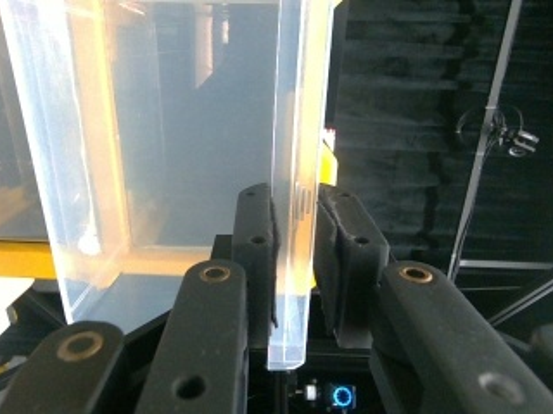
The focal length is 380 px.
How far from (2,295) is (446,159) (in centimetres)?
210.7

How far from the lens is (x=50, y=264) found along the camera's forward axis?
0.183 meters

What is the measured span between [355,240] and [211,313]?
0.037 meters

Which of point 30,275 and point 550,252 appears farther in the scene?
point 550,252

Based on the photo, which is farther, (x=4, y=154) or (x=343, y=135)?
(x=343, y=135)

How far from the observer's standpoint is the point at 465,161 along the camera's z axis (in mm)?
2071

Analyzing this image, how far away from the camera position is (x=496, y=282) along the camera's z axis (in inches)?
87.34

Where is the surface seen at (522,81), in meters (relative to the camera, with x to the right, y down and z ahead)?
(1.248, -0.636, 1.938)

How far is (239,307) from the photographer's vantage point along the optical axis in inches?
2.55

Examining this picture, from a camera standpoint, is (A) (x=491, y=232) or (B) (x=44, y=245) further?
(A) (x=491, y=232)

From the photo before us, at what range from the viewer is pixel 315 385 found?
3.970 ft

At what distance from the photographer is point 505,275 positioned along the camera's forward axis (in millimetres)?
2216

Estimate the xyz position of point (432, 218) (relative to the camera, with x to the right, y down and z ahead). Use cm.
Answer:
(89.3, 6.5, 217.6)

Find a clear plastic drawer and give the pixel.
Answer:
(184, 130)

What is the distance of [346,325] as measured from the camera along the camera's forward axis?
0.286 ft

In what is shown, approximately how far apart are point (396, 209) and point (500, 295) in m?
0.888

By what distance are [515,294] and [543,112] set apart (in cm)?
117.1

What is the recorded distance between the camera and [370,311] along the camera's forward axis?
3.33 inches
